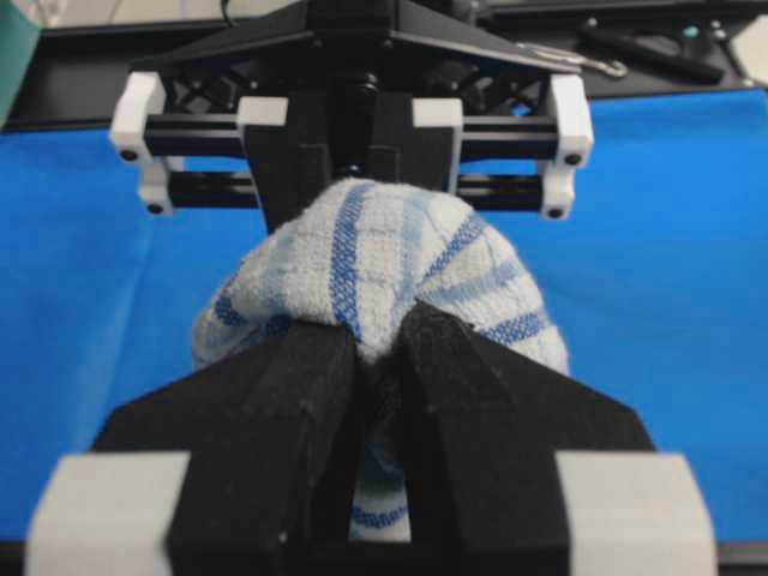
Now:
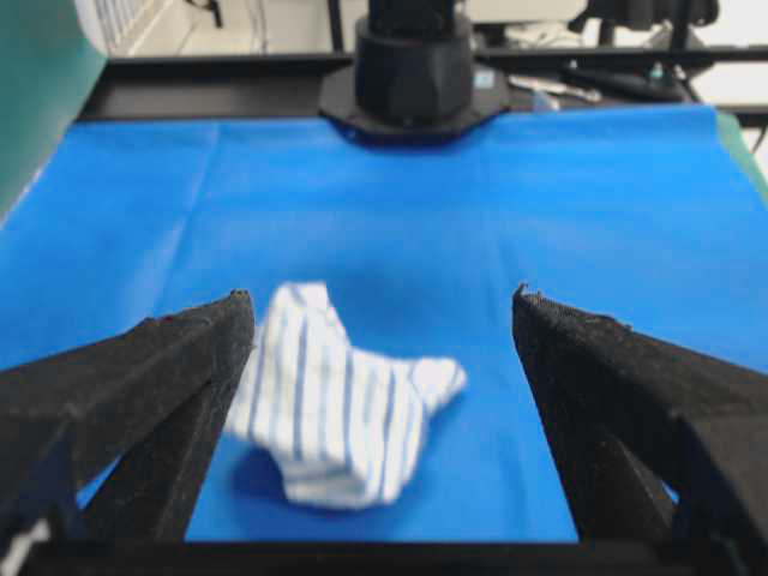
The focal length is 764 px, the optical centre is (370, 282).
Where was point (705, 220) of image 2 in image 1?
[759, 261]
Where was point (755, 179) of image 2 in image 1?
out of view
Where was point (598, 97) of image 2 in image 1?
[622, 71]
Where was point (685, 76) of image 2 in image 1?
[725, 34]
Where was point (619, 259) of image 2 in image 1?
[659, 328]
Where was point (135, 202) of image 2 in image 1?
[75, 247]
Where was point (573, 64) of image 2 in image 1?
[591, 22]
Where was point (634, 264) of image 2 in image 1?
[677, 335]
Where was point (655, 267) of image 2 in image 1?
[703, 338]
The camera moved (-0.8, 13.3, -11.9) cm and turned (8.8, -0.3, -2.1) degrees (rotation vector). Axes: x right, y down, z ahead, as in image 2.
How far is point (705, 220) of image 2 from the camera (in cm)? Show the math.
Same point in image 1: (759, 261)
Lens distortion: small
Without the rotation = (759, 261) rotated by (-8.8, 0.3, 2.1) degrees = (766, 394)
Parallax in y = 394 - 220 = 174 px
Pixels from centre = 394 - 282 = 112 px
Depth = (focal length * move down - pixels from centre * move ahead) / parallax = (764 * 13.3 - 112 * (-11.9)) / 174 = (10161.2 - (-1332.8)) / 174 = 11494 / 174 = 66.1 cm
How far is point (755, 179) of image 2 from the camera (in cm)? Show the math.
Same point in image 1: out of view, so can't triangulate
Depth by eye ~ 71.2 cm
